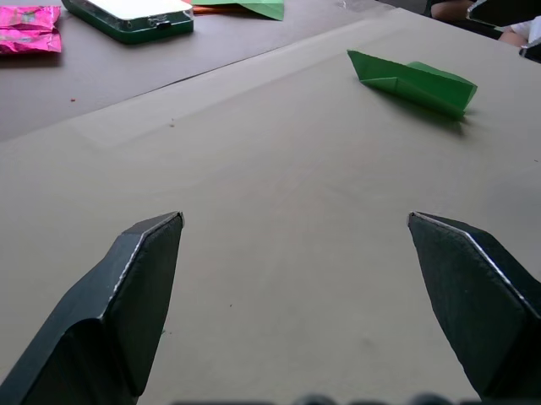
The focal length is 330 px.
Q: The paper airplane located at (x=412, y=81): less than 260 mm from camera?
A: no
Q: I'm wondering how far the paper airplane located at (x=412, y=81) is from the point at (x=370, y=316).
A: 273 mm
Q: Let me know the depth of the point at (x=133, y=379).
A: 65 mm
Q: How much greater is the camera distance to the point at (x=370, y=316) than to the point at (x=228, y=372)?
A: 26 mm
